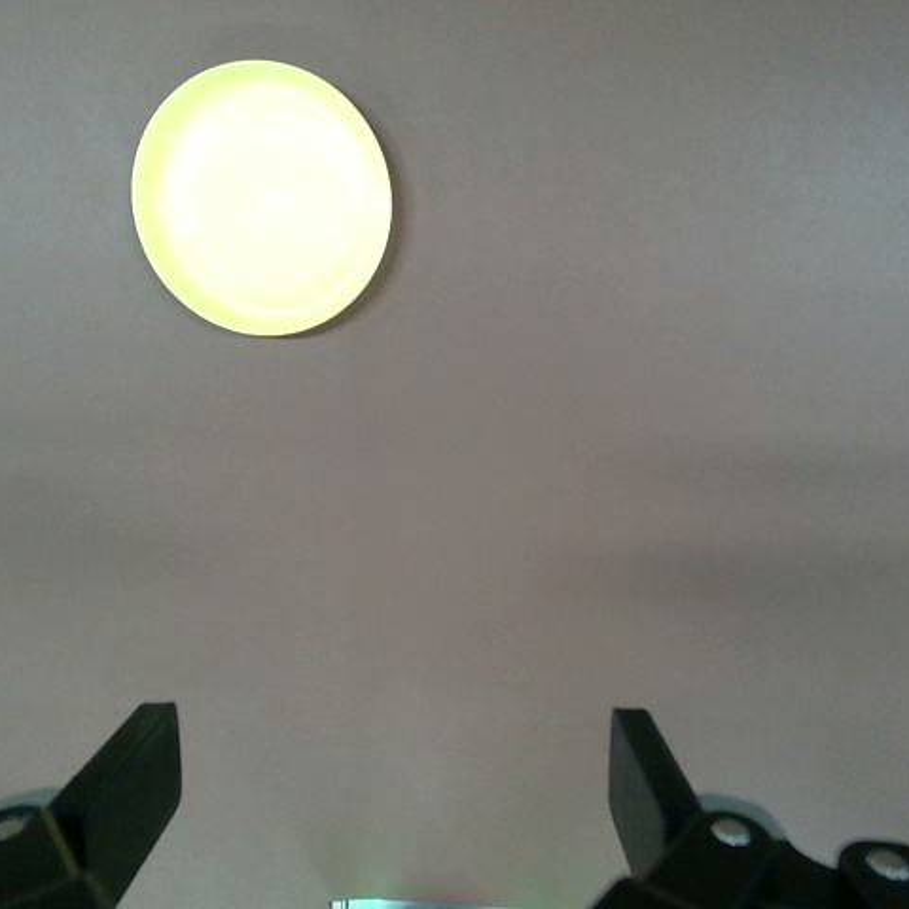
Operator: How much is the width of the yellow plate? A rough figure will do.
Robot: Approximately 184mm.
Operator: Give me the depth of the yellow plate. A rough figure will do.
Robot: Approximately 526mm.
